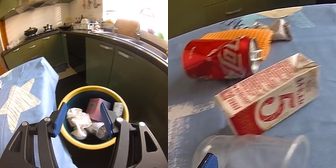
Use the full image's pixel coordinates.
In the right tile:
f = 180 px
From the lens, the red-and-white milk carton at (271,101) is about 0.180 meters away.
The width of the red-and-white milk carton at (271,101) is 0.061 meters.
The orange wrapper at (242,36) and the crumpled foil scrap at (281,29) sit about 0.121 meters from each other.
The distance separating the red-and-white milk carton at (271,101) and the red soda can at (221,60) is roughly 0.101 meters.
